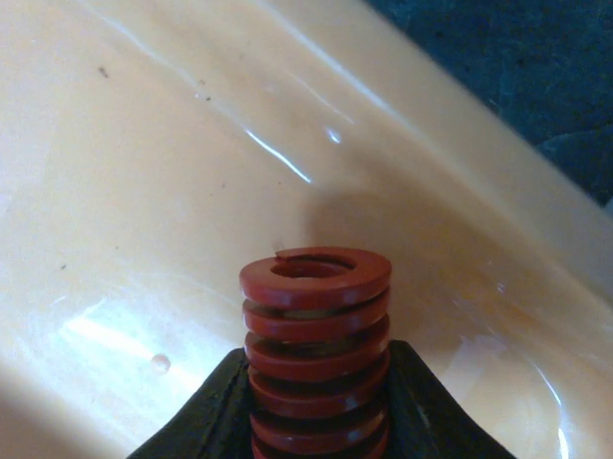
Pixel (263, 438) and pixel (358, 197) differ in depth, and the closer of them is pixel (263, 438).
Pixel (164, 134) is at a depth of 9.3 centimetres.
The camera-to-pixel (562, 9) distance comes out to 8.6 centimetres.
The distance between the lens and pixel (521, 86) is 9.0 centimetres.
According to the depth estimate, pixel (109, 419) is 11.0 centimetres from the camera.
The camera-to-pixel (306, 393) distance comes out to 7.2 centimetres.
